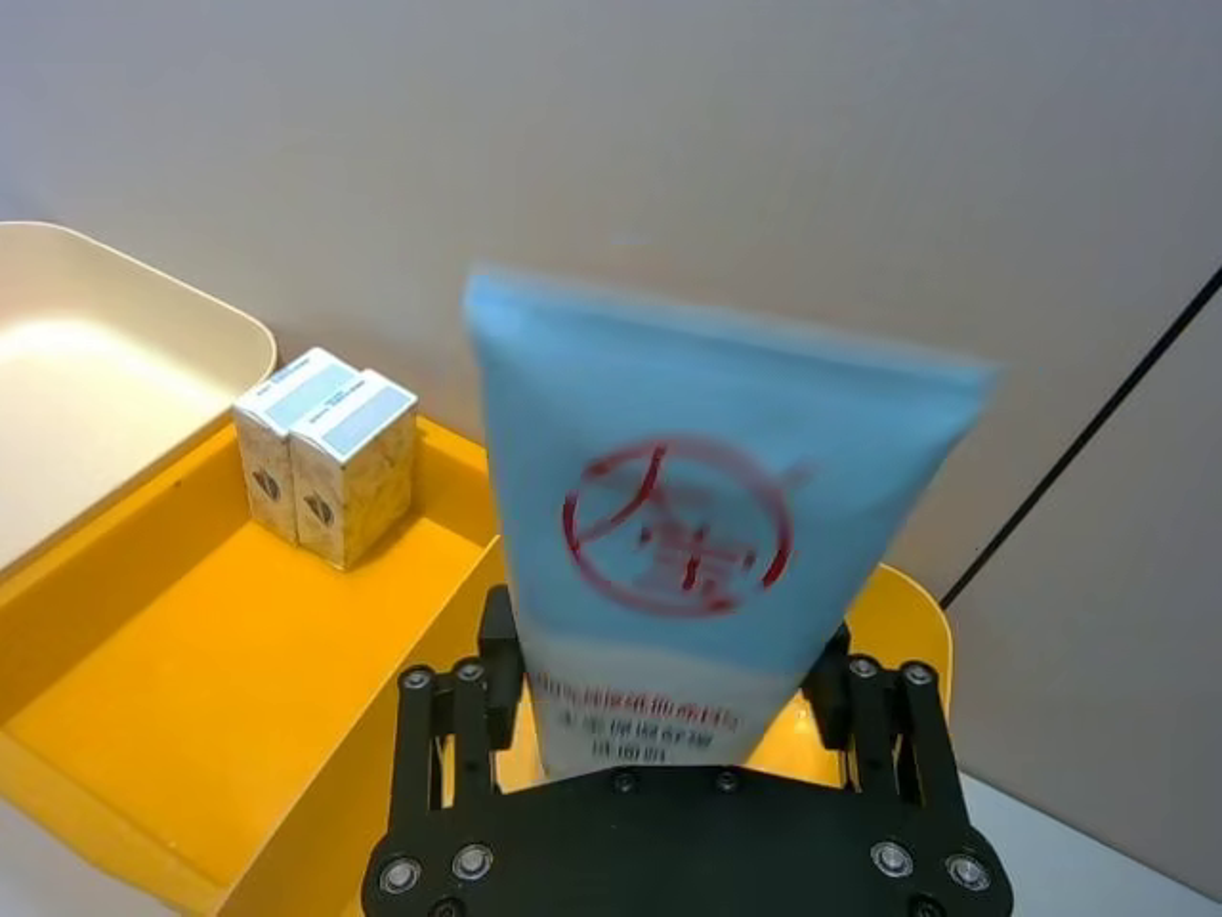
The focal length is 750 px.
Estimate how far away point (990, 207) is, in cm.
24.4
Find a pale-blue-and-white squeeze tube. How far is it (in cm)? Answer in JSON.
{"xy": [711, 472], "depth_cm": 10.0}
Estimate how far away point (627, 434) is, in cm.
9.7
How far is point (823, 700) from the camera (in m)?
0.147
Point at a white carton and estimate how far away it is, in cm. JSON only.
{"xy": [354, 447], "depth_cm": 36.9}
